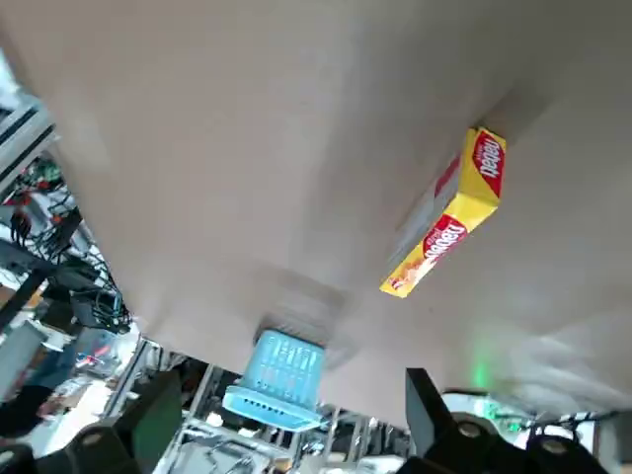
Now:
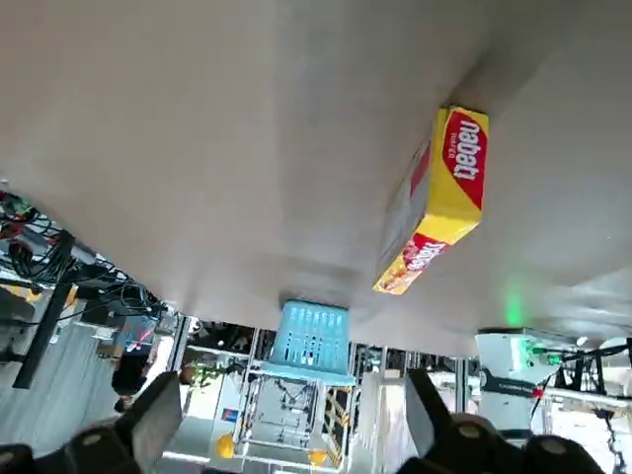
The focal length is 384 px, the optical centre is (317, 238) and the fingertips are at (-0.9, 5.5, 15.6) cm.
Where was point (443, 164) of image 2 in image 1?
[472, 163]
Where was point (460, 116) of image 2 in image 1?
[486, 135]
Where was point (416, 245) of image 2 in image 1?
[439, 228]
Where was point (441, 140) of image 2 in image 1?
[471, 148]
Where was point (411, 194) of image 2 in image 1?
[436, 194]
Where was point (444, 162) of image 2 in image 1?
[473, 162]
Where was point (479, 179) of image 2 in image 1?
[498, 179]
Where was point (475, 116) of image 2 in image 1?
[497, 138]
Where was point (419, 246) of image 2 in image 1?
[442, 229]
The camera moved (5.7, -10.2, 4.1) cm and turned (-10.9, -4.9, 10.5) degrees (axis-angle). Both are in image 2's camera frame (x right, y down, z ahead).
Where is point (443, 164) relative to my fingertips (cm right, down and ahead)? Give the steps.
Same point in image 1: (472, 163)
Lens distortion: small
Without the rotation = (472, 163) rotated by (10.9, 4.9, -10.5) degrees = (498, 45)
Shift in y = 45 - 164 = -119 px
Pixels from centre = 45 - 238 = -193 px
Depth = (focal length · move down - pixels from centre · move ahead) / shift = (384 · (-10.2) - (-193) · 4.1) / (-119) = (-3916.8 - (-791.3)) / (-119) = -3125.5 / (-119) = 26.3 cm
Right of the camera = (x - centre x) · depth / focal length = (443 - 317) · 26.3 / 384 = 8.6 cm
Down from the camera = (y - centre y) · depth / focal length = (164 - 238) · 26.3 / 384 = -5.1 cm
From the fingertips = (right, down, depth) - fingertips = (8.6, -5.1, 26.3) - (-0.9, 5.5, 15.6) = (9.5, -10.6, 10.7) cm
Between the fingers? no
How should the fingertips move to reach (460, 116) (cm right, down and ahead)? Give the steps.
Same point in image 1: (486, 135)
Lens distortion: small
Without the rotation = (486, 135) rotated by (10.9, 4.9, -10.5) degrees = (511, 8)
Shift in y = 8 - 116 = -108 px
Pixels from centre = 8 - 238 = -230 px
Depth = (focal length · move down - pixels from centre · move ahead) / shift = (384 · (-10.2) - (-230) · 4.1) / (-108) = (-3916.8 - (-943)) / (-108) = -2973.8 / (-108) = 27.5 cm
Right of the camera ≈ 10.4 cm
Down from the camera ≈ -8.9 cm
From the fingertips = (right, down, depth) - fingertips = (10.4, -8.9, 27.5) - (-0.9, 5.5, 15.6) = (11.3, -14.4, 11.9) cm
Between the fingers? no
